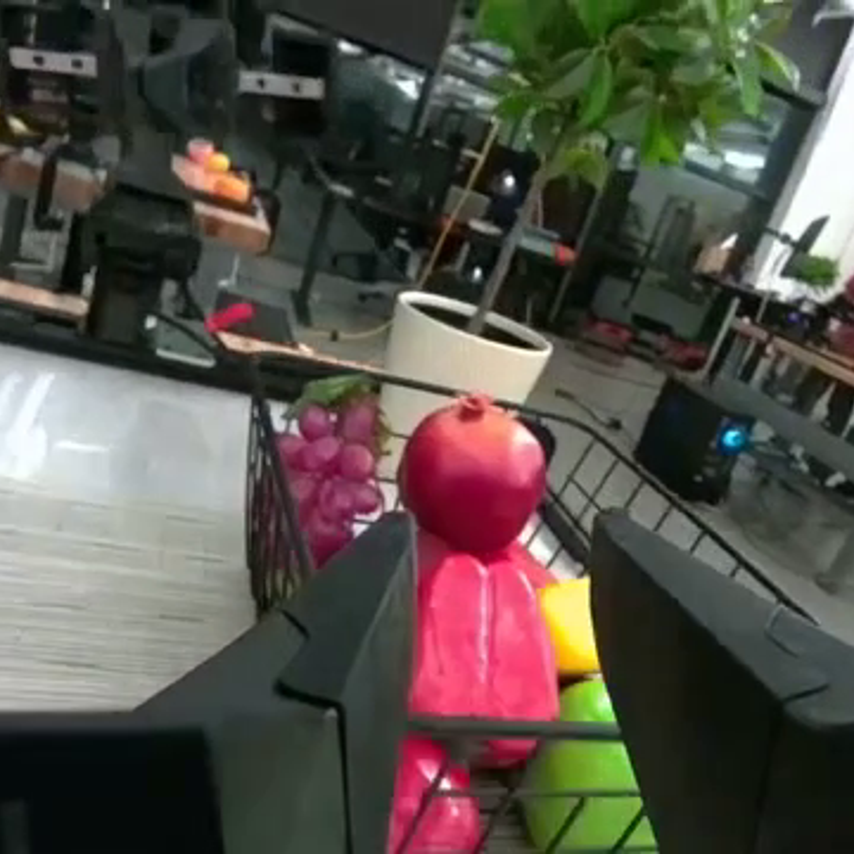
Input: Destination is the white plant pot at column 437, row 354. Moving the pomegranate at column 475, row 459 there: closer to the camera or farther from the camera?
Output: Farther.
Input: Is the width of the pomegranate shorter than 2 inches?
Output: No.
